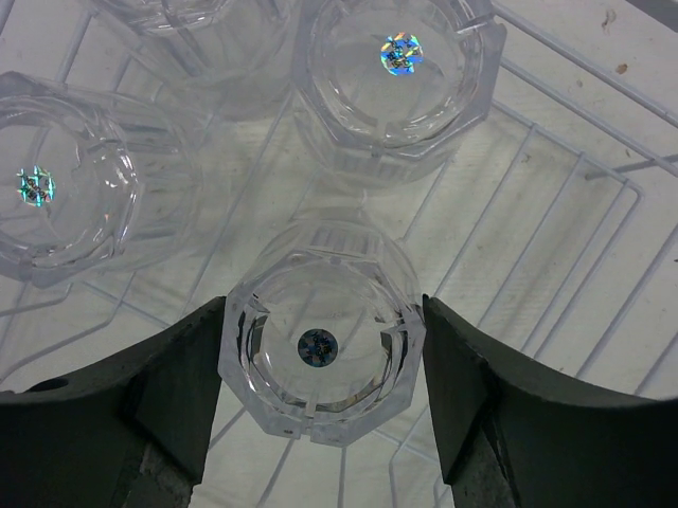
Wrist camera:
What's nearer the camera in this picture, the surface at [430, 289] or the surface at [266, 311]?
The surface at [266, 311]

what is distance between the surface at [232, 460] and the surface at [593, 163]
29.2 cm

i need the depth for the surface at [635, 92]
23.3 cm

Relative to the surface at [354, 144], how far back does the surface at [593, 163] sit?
10.8 cm

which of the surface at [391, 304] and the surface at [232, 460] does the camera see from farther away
The surface at [232, 460]

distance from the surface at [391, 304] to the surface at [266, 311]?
4.0 cm

